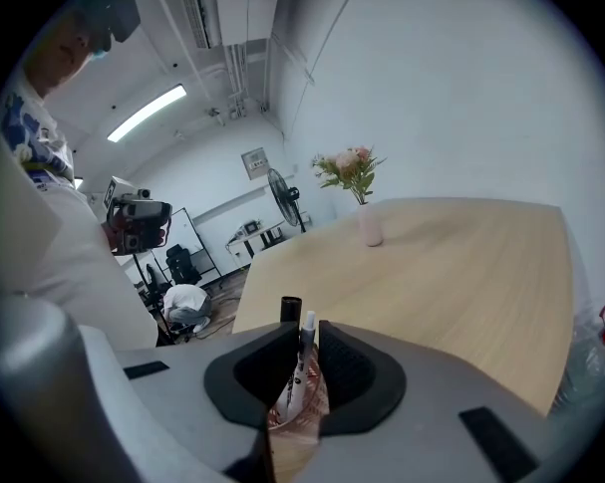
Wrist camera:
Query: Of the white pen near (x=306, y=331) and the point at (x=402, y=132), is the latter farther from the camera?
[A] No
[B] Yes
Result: [B]
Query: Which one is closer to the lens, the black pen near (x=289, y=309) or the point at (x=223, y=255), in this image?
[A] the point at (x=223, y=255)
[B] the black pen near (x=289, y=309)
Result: [B]
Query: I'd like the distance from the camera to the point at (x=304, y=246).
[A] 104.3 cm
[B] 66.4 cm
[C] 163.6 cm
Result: [B]
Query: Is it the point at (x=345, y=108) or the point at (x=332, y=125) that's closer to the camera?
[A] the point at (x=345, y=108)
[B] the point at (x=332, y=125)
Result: [A]
